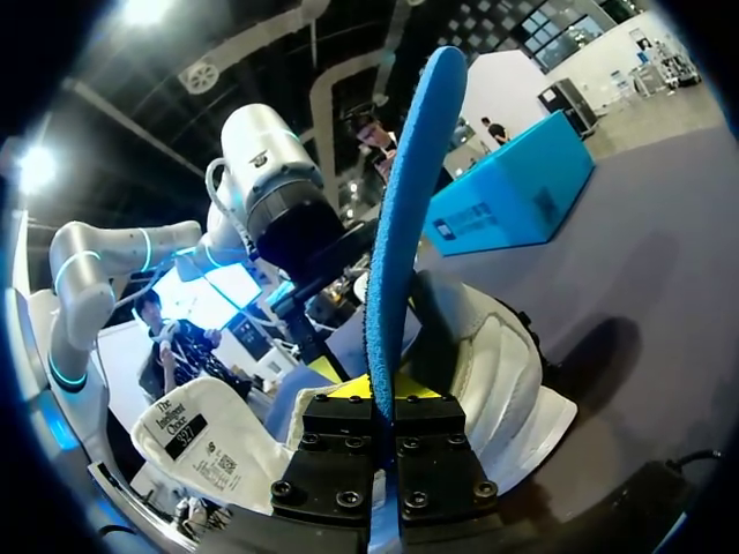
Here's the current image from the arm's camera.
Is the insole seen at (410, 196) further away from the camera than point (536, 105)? No.
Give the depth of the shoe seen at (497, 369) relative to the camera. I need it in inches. 3.6 inches.
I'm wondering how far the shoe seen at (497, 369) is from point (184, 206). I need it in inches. 248.1 inches.
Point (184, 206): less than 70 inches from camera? No.
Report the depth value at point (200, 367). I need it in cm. 104.9 centimetres.
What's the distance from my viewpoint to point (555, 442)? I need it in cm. 9.2 centimetres.
